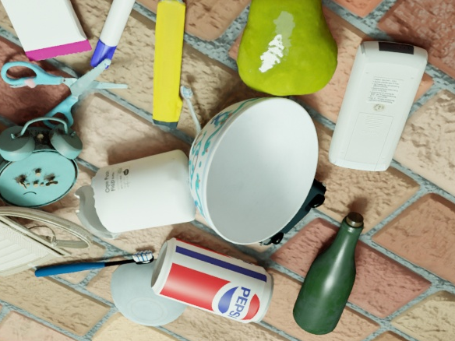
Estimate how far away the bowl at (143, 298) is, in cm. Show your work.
Opposite edges: (120, 265), (164, 324)
Physical size parallel to the image plane ~ 9.4 cm
Size in pixels = sqrt((164 - 120)**2 + (324 - 265)**2) = 74 px
Focal length ~ 710 px
Distance from the camera = focal length * physical size / size in pixels = 710 * 9.4 / 74 = 90.2 cm
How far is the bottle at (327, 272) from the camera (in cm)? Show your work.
Opposite edges: (358, 213), (307, 332)
Physical size parallel to the image plane ~ 14.8 cm
Size in pixels = sqrt((358 - 307)**2 + (332 - 213)**2) = 129 px
Distance from the camera = focal length * physical size / size in pixels = 710 * 14.8 / 129 = 81.5 cm
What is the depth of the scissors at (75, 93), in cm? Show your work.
Opposite edges: (10, 85), (127, 85)
Physical size parallel to the image plane ~ 11.8 cm
Size in pixels = 127 - 10 = 117 px
Distance from the camera = focal length * physical size / size in pixels = 710 * 11.8 / 117 = 71.6 cm
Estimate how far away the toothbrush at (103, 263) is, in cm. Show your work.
Opposite edges: (34, 273), (154, 255)
Physical size parallel to the image plane ~ 15.3 cm
Size in pixels = sqrt((154 - 34)**2 + (273 - 255)**2) = 121 px
Distance from the camera = focal length * physical size / size in pixels = 710 * 15.3 / 121 = 89.8 cm
